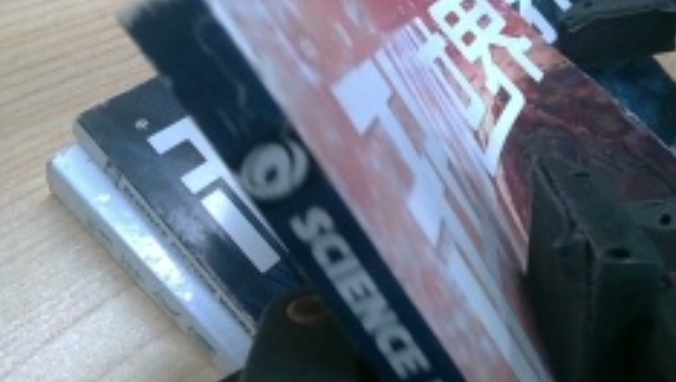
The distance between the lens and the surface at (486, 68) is 18.7 centimetres.
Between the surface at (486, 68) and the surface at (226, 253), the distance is 9.7 centimetres.
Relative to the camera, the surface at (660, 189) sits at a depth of 18.9 centimetres.
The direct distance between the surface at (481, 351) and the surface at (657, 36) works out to 17.6 centimetres.
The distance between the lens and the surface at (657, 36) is 20.0 centimetres.
